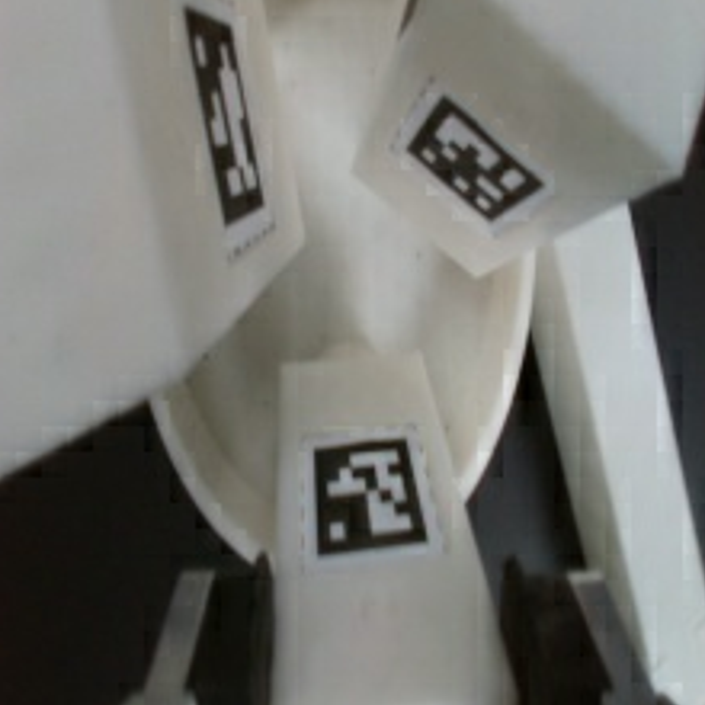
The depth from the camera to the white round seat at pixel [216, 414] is 0.145 metres.
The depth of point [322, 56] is 0.143 metres.
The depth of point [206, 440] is 0.139 metres.
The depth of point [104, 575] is 0.159 metres.
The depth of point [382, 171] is 0.115 metres.
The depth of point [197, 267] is 0.069 metres.
